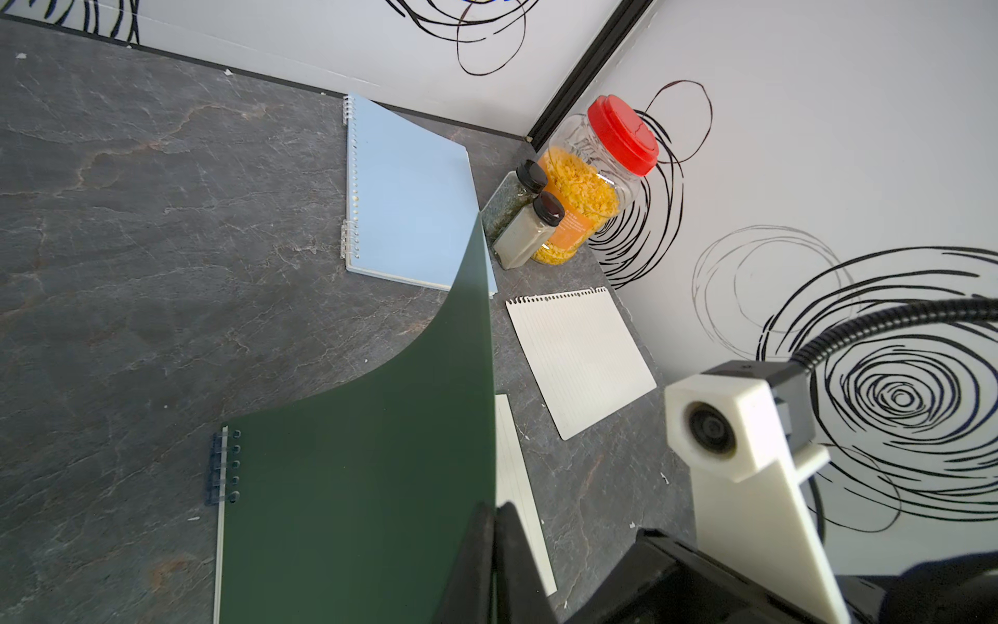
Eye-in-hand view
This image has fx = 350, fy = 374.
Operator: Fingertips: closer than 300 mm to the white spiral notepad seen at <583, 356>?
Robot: No
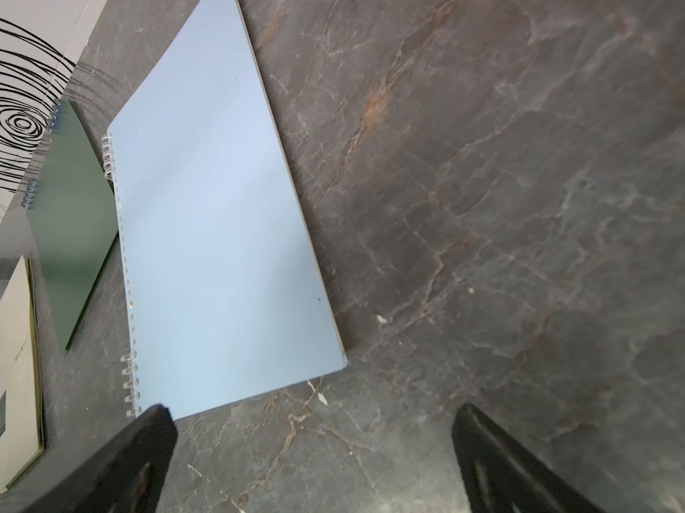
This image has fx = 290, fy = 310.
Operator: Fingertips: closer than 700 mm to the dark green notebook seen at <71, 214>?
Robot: Yes
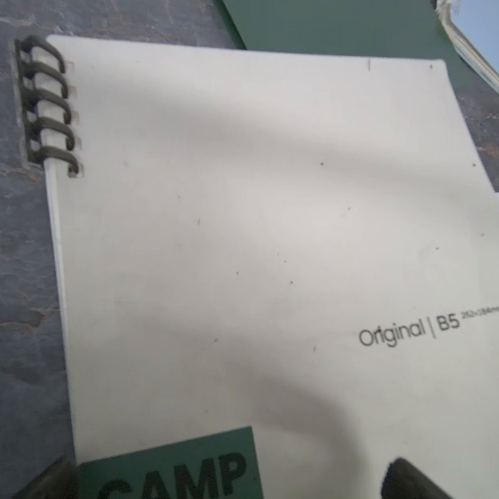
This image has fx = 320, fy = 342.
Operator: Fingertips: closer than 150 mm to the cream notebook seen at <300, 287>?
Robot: Yes
